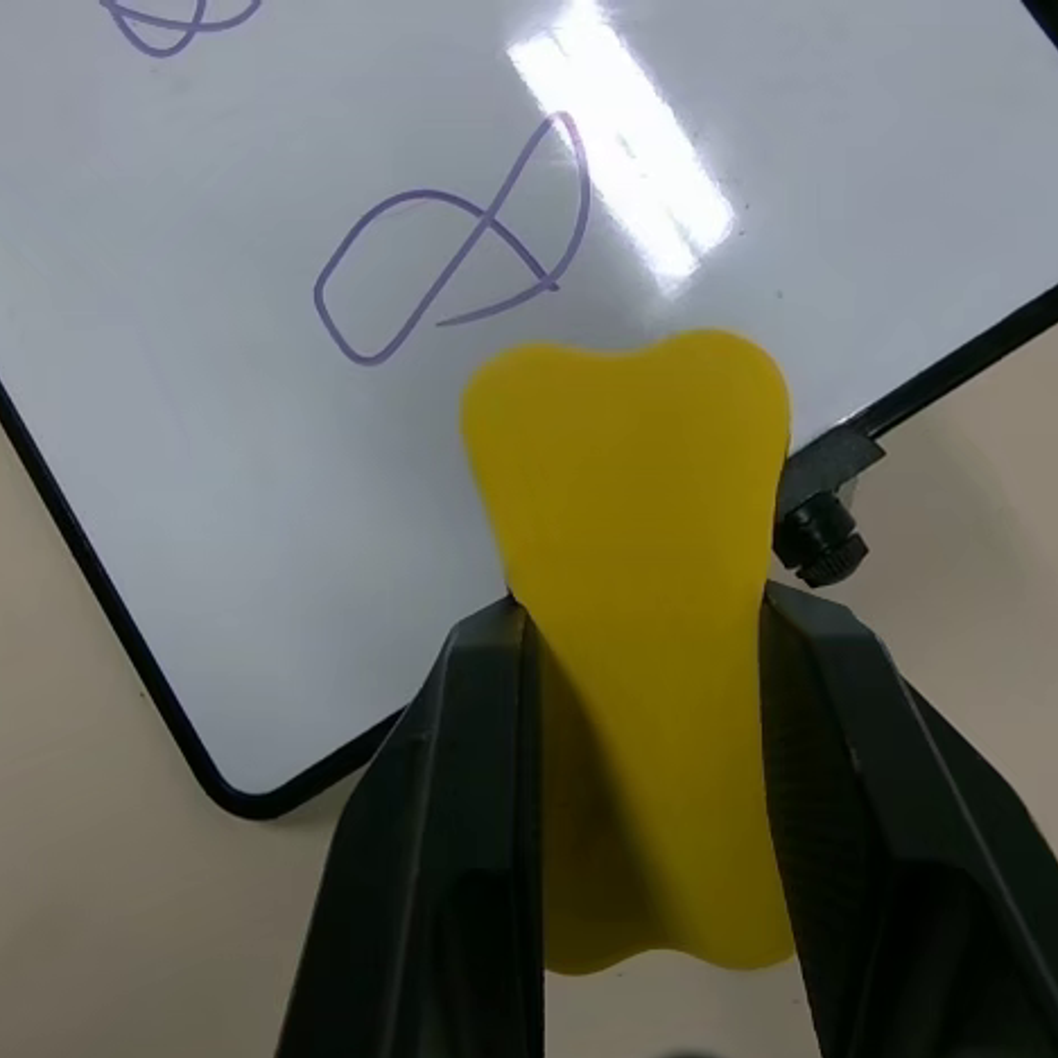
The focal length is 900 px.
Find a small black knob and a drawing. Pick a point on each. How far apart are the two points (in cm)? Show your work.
Small black knob: pixel (821, 543), depth ≈ 14.8 cm
Drawing: pixel (545, 276), depth ≈ 16.0 cm
Gap in the image plane ≈ 6.6 cm
Depth gap = 16.0 - 14.8 = 1.2 cm
Total distance = sqrt(gap in the image plane^2 + depth gap^2) = sqrt(6.6^2 + 1.2^2) = 6.7 cm
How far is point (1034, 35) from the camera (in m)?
0.140
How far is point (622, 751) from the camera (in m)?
0.091
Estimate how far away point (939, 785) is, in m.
0.065
